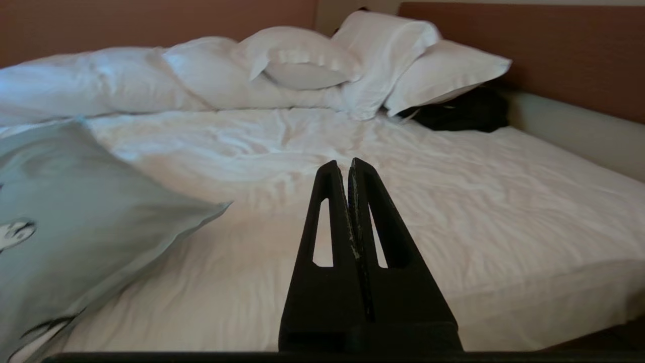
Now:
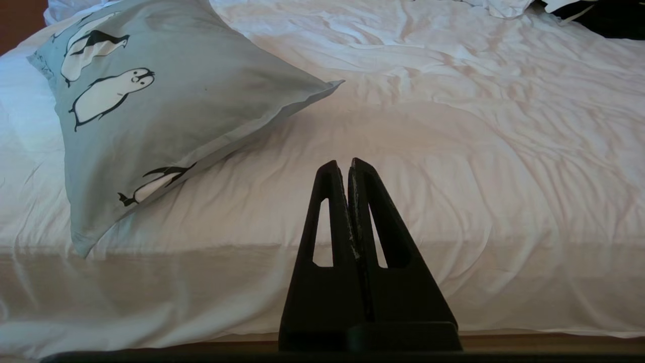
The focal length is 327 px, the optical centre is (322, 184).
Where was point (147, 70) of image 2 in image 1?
[26, 221]
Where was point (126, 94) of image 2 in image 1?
[2, 249]
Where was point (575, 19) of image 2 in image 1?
[412, 117]
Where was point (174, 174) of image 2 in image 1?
[61, 325]
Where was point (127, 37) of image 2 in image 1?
[1, 186]
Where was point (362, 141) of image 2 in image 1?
[257, 247]
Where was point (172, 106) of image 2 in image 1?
[58, 254]
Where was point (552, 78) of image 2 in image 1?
[402, 167]
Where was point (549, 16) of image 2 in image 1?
[393, 117]
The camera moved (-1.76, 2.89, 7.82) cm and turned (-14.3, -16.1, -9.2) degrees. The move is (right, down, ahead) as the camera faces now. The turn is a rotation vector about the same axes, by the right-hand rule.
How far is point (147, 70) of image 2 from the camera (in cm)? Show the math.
In image 1: (26, 221)
Lens distortion: small
Corrected for the turn = (26, 221) rotated by (14.3, 16.1, 9.2) degrees = (163, 106)
Shift in y = 106 - 70 = 36 px
Pixels from centre = 106 - 184 = -78 px
Depth = (focal length * move down - pixels from centre * move ahead) / shift = (327 * 2.89 - (-78) * 7.82) / 36 = (945.03 - (-609.96)) / 36 = 1554.99 / 36 = 43.2 cm
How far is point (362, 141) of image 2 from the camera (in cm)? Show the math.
In image 1: (257, 247)
Lens distortion: small
Corrected for the turn = (257, 247) rotated by (14.3, 16.1, 9.2) degrees = (348, 161)
Shift in y = 161 - 141 = 20 px
Pixels from centre = 161 - 184 = -23 px
Depth = (focal length * move down - pixels from centre * move ahead) / shift = (327 * 2.89 - (-23) * 7.82) / 20 = (945.03 - (-179.86)) / 20 = 1124.89 / 20 = 56.2 cm
